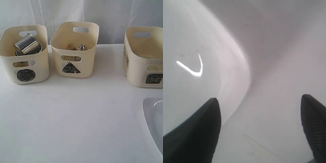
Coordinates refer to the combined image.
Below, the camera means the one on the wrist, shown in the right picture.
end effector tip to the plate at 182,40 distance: 10.9 centimeters
